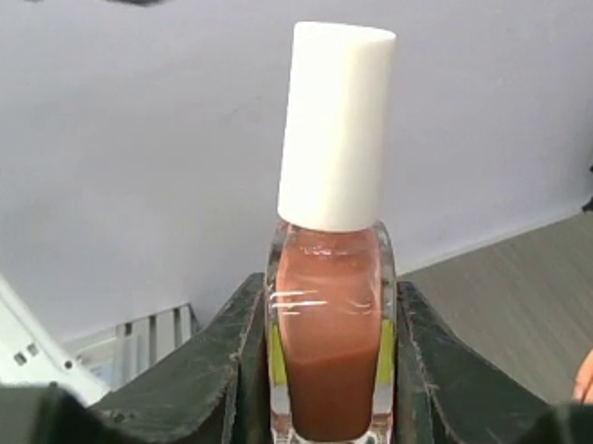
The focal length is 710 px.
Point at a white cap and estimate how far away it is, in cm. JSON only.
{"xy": [341, 62], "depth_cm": 10.1}
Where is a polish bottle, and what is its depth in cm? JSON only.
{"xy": [330, 286], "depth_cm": 10.7}
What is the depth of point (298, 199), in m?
0.108
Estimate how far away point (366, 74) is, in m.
0.102
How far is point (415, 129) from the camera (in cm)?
80.9
